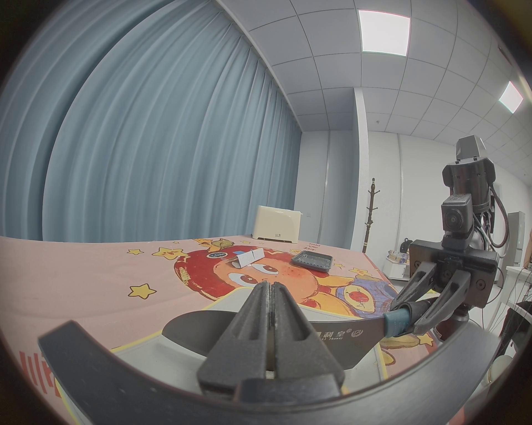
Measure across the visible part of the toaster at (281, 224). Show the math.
True span ≈ 21.9 cm
Opposite edges: (255, 221), (299, 227)
Apparent span = √((299 - 255)² + (227 - 221)²) = 44 px
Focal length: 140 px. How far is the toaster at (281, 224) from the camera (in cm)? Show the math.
Depth = focal length × true span / apparent span = 140 × 21.9 / 44 = 69.7 cm
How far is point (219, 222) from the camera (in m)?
1.21
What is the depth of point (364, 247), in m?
2.05
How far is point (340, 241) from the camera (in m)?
2.52
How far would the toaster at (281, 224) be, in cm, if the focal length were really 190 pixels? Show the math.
Depth = focal length × true span / apparent span = 190 × 21.9 / 44 = 94.6 cm
